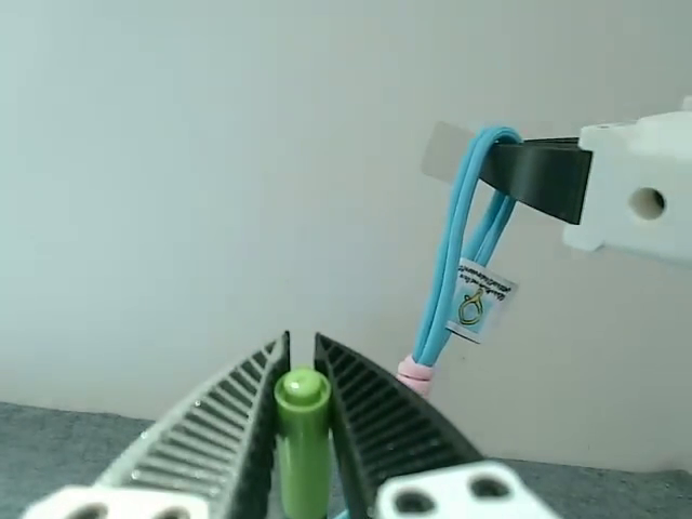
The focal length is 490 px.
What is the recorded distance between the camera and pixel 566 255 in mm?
584

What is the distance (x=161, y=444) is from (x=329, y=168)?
1.426ft

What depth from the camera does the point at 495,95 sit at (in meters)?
0.521

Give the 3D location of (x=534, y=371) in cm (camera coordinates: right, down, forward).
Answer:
(24.0, 13.9, 62.0)

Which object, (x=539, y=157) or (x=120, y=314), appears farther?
(x=120, y=314)

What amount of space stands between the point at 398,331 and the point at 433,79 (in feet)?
0.908

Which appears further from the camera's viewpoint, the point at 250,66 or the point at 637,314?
the point at 637,314

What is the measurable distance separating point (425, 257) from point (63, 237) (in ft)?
1.206

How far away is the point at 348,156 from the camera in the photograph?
503 millimetres

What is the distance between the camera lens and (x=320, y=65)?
47.6 cm

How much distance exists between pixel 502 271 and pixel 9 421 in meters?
0.537

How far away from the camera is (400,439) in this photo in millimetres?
90

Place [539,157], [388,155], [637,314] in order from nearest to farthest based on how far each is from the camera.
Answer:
1. [539,157]
2. [388,155]
3. [637,314]

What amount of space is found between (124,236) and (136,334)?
102mm

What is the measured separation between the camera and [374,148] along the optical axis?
507 millimetres

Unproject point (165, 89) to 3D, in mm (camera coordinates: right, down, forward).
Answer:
(-165, -159, 452)

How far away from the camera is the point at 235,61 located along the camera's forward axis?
18.07 inches

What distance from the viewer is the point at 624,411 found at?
26.30 inches

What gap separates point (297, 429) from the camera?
0.109 metres

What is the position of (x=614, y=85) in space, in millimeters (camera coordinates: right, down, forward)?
(301, -196, 546)

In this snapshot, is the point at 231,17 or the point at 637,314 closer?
the point at 231,17

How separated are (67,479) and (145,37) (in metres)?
0.394

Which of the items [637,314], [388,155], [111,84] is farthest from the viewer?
[637,314]
